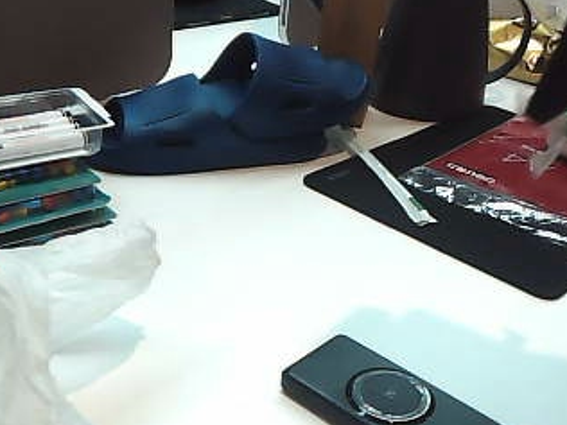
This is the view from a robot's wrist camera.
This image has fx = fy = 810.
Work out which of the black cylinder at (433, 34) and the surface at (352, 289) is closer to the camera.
The surface at (352, 289).
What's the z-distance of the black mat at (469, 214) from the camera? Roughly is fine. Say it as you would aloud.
Eighty centimetres.
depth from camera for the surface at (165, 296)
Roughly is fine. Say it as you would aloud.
Sixty-four centimetres.
